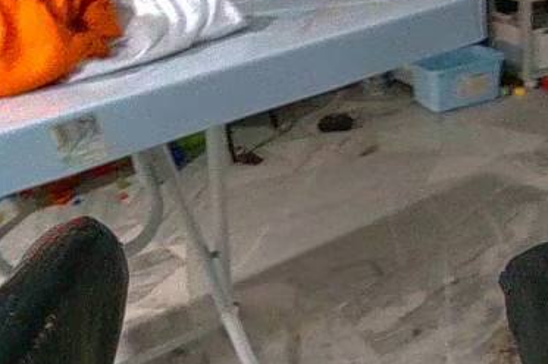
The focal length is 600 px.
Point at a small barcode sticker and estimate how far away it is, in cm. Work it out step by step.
Position in the image: (81, 146)
Edge pixels: (73, 118), (86, 164)
Size in the image = √((86 − 73)² + (164 − 118)²) = 48 px
True size ≈ 3.2 cm
Distance = focal length × true size ÷ size in the image = 600 × 3.2 ÷ 48 = 40.0 cm
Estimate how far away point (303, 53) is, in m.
0.464
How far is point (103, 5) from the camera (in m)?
0.478
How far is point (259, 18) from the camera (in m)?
0.603
